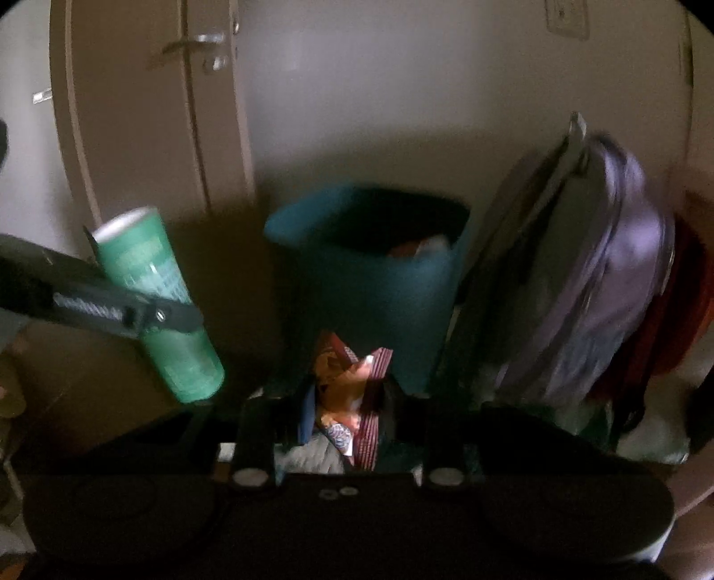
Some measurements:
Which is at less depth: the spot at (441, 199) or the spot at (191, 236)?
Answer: the spot at (441, 199)
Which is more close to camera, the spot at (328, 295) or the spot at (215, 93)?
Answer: the spot at (328, 295)
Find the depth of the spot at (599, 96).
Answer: 38.4 cm
